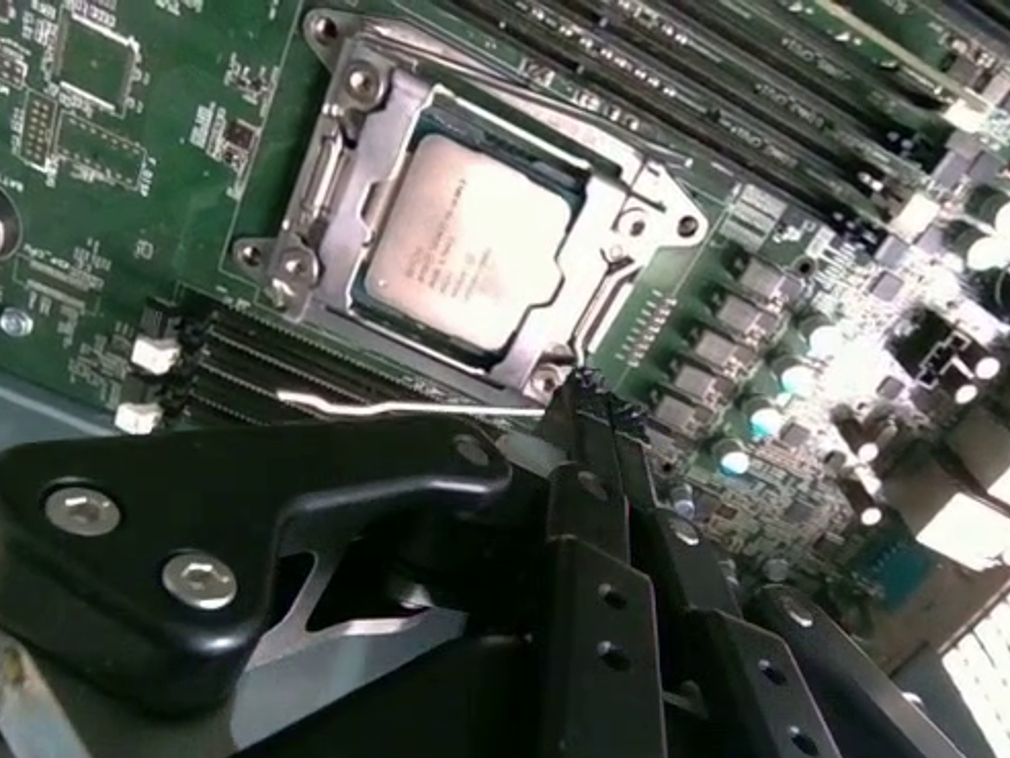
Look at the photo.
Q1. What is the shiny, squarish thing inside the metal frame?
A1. A computer processor

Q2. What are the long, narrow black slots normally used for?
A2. Holding memory modules

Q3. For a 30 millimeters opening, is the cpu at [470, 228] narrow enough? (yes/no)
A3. No.

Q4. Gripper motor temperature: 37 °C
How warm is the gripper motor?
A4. The gripper motor is at 37 °C.

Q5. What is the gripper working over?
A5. It is working over a green computer circuit board.

